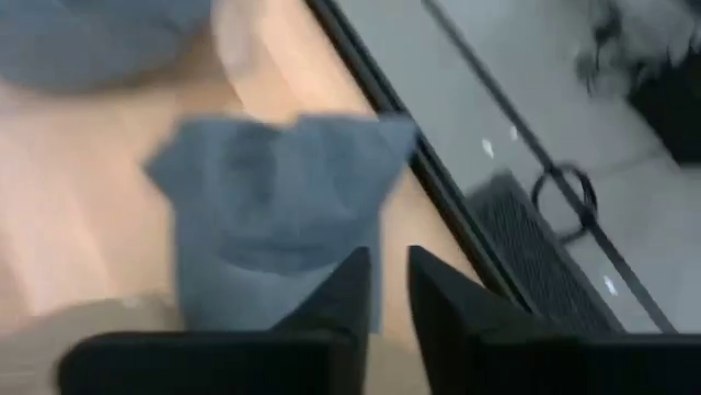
Prompt: What is the true 3D distance from the spot at (25, 85) to the spot at (584, 23)? (in cm)
Response: Around 260.2 cm.

Prompt: When you look at this photo, can you tell me which of the two, the spot at (200, 27) or the spot at (663, 169), is positioned farther away from the camera that took it?
Response: The spot at (663, 169).

Prompt: Checking: how far is the spot at (338, 85) from the spot at (663, 169)? (in cm)
Response: Around 217.0 cm.

Prompt: How far is the spot at (200, 27) from the spot at (26, 110)? (in cm)
Response: Around 15.2 cm.

Prompt: How far away does the spot at (170, 146) sit from the point where this was shot? (in cm)
Response: Around 26.5 cm.

Prompt: Please report how much more distance separates the camera from the spot at (584, 23) than from the spot at (338, 85). (in cm)
Response: Around 172.1 cm.

Prompt: Is the spot at (26, 110) out past 20 cm from the camera?
Response: Yes.

Prompt: Depth estimate for the spot at (25, 85), please. (in cm)
Response: Around 27.1 cm.

